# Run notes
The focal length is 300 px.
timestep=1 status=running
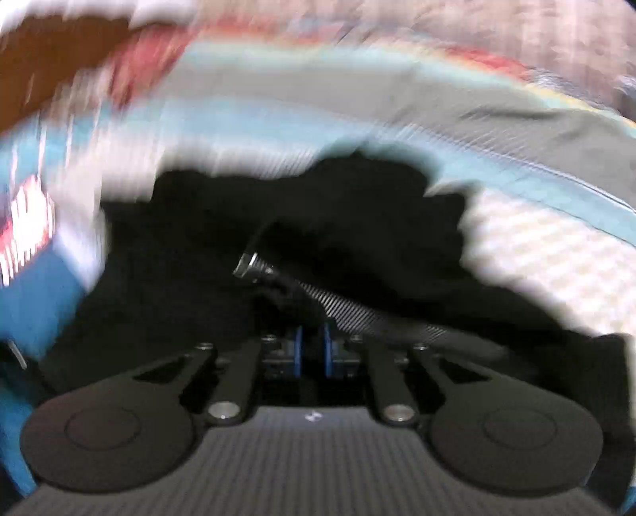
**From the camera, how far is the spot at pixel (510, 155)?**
33.5 cm.

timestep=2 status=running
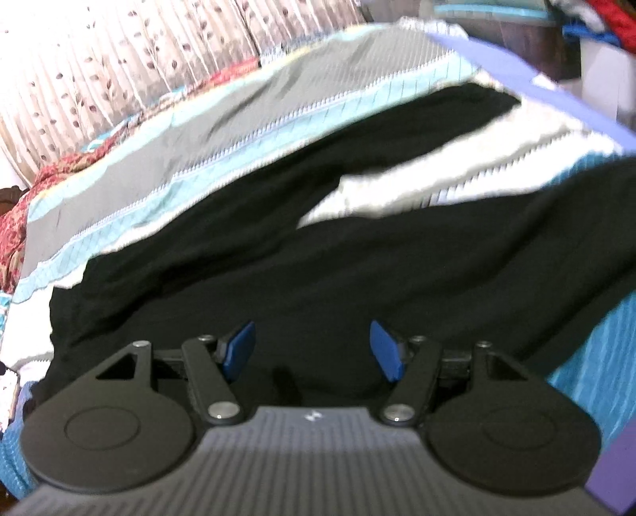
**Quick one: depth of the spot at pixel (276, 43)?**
97.7 cm.

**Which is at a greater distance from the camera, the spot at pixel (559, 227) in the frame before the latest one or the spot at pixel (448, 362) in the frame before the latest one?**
The spot at pixel (559, 227) in the frame before the latest one.

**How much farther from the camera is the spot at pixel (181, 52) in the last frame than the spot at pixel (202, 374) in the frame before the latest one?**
82.6 cm.

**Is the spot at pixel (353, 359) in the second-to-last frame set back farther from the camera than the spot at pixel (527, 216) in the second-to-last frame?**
No.

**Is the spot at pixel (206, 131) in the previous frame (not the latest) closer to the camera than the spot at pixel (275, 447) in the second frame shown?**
No.

